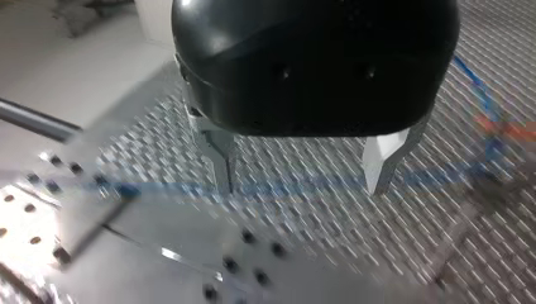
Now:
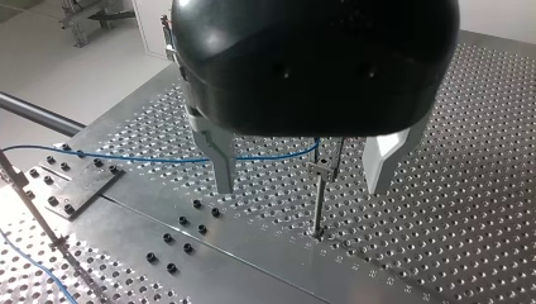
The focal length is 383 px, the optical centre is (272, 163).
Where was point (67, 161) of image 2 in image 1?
[56, 179]
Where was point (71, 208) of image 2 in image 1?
[63, 251]
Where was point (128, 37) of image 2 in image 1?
[126, 25]
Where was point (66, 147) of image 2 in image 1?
[55, 159]
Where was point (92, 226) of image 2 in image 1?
[96, 277]
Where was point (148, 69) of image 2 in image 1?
[149, 59]
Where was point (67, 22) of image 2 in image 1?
[59, 11]
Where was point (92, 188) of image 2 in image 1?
[93, 217]
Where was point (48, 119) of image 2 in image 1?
[31, 120]
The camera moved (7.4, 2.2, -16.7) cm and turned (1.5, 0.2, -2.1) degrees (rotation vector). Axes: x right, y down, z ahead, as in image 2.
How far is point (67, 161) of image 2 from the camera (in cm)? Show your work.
In image 1: (56, 179)
Lens distortion: small
Corrected for the turn = (56, 179) rotated by (-1.5, -0.2, 2.1) degrees = (53, 181)
Parallax in y = 181 - 161 = 20 px
Pixels from centre = 181 - 163 = 18 px
Depth = (focal length * move down - pixels from centre * move ahead) / parallax = (383 * 2.2 - 18 * (-16.7)) / 20 = (842.6 - (-300.6)) / 20 = 1143.2 / 20 = 57.2 cm
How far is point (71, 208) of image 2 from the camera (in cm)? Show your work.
In image 1: (63, 251)
Lens distortion: small
Corrected for the turn = (63, 251) rotated by (-1.5, -0.2, 2.1) degrees = (57, 254)
Parallax in y = 254 - 208 = 46 px
Pixels from centre = 254 - 163 = 91 px
Depth = (focal length * move down - pixels from centre * move ahead) / parallax = (383 * 2.2 - 91 * (-16.7)) / 46 = (842.6 - (-1519.7)) / 46 = 2362.3 / 46 = 51.4 cm
